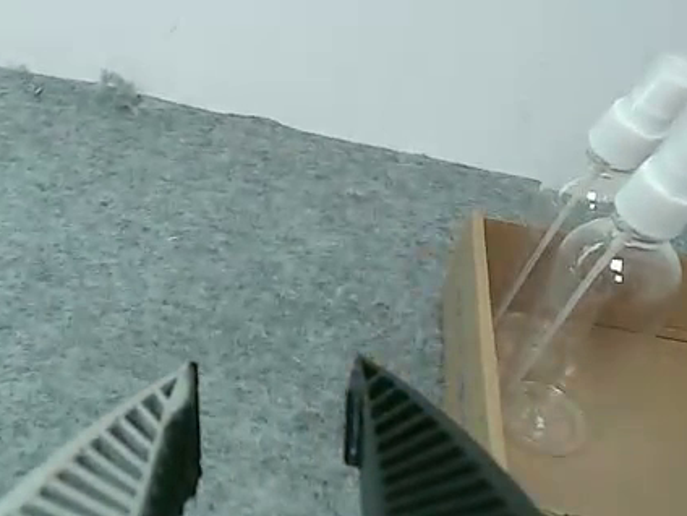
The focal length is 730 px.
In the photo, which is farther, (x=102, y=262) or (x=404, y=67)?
(x=404, y=67)

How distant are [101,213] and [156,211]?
26 mm

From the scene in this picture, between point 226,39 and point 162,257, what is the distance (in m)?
0.201

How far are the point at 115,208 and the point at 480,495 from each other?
0.282 meters

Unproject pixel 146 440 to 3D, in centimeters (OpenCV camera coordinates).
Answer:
(-2.8, 2.6, 10.4)

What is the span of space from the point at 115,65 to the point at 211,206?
18.1cm

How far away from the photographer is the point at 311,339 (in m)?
0.306

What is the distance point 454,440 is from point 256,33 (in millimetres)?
398

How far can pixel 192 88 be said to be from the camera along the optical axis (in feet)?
1.589

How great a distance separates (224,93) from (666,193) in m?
0.316

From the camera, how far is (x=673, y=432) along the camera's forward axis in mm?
325

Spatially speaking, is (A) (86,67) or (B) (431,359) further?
(A) (86,67)

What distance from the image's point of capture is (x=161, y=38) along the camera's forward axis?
0.473 m

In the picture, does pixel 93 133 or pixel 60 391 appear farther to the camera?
pixel 93 133

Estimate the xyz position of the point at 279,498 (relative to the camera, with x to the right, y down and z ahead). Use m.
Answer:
(-0.022, 0.084, 0.253)

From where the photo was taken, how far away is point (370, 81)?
0.471 metres

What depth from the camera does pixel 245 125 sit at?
417 mm

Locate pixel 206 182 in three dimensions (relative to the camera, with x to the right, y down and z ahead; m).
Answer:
(-0.071, -0.039, 0.373)

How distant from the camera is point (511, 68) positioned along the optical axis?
1.503 ft

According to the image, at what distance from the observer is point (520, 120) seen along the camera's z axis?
474mm

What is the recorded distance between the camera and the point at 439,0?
1.447 feet

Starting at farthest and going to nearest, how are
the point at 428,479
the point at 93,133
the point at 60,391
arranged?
the point at 93,133 > the point at 60,391 > the point at 428,479

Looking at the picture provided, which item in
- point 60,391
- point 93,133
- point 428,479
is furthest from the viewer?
point 93,133
